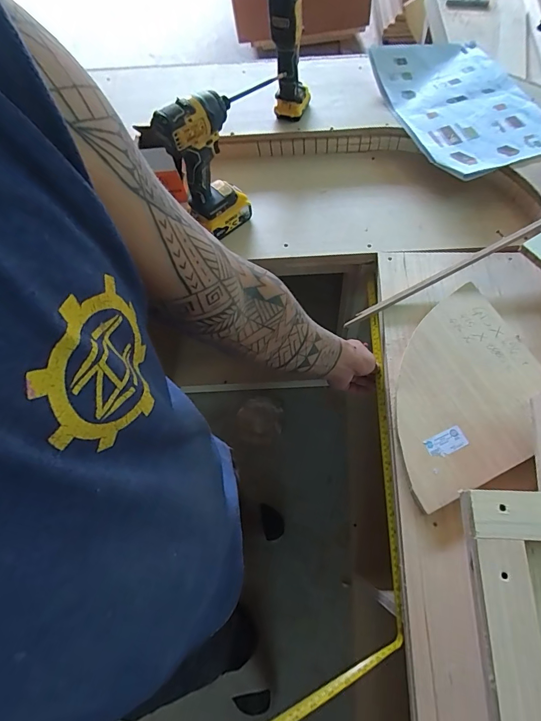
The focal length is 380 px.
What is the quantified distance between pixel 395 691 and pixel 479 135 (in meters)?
1.323

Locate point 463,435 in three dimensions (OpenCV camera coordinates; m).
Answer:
(0.294, 0.112, 0.561)

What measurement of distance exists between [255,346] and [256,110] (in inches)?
28.71

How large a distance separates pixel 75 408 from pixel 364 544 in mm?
1149

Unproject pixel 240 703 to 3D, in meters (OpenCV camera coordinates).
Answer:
(-0.073, 0.879, 1.017)

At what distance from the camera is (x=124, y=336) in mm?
236

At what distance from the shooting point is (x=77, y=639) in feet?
0.771

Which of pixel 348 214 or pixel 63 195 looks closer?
pixel 63 195

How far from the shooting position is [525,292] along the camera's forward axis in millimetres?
660

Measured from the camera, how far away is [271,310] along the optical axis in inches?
16.24

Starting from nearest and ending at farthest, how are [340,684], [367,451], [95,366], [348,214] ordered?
[95,366]
[340,684]
[348,214]
[367,451]

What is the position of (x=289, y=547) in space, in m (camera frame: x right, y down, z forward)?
(0.064, 0.574, 1.197)

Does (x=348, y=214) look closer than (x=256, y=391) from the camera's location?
Yes

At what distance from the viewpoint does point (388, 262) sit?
73.1cm

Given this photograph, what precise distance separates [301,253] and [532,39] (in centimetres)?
134.3

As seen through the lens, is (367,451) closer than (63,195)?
No

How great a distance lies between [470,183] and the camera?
2.545 ft

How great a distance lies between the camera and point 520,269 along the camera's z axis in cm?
66.2

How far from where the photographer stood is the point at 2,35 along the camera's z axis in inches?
5.72

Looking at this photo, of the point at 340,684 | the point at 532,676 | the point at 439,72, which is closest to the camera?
the point at 532,676

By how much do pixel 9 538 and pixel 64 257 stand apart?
0.130 metres

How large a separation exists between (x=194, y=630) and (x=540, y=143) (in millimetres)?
1033

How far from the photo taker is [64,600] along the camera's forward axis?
0.719 ft
